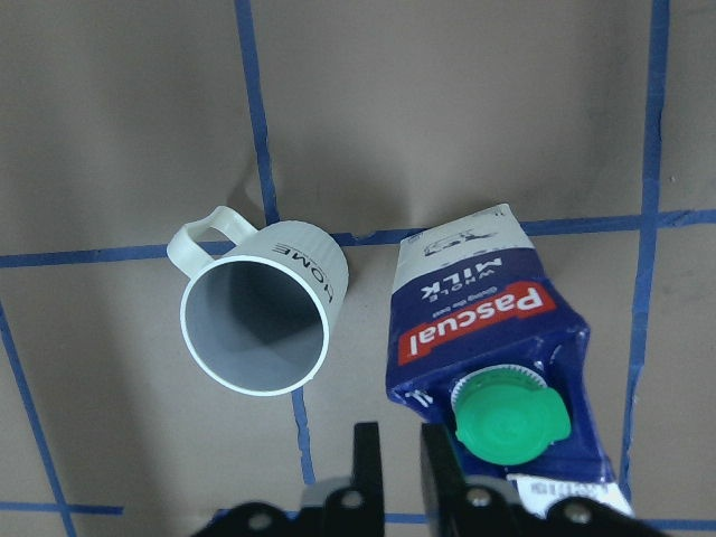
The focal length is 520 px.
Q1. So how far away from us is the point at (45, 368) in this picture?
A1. 42.8 cm

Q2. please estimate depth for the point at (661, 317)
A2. 34.5 cm

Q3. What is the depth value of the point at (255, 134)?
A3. 34.3 cm

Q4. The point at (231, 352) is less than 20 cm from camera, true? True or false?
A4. false

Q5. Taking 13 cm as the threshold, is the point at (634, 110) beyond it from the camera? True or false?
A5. true

